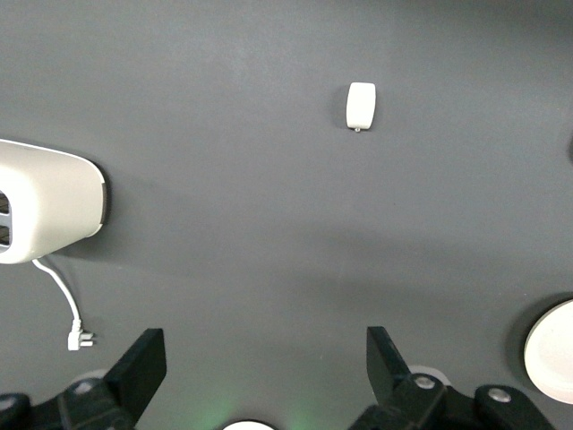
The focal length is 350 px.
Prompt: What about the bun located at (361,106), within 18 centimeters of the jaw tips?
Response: Nope.

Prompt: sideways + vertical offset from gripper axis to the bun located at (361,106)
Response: Right 10.9 centimeters; up 19.0 centimeters.

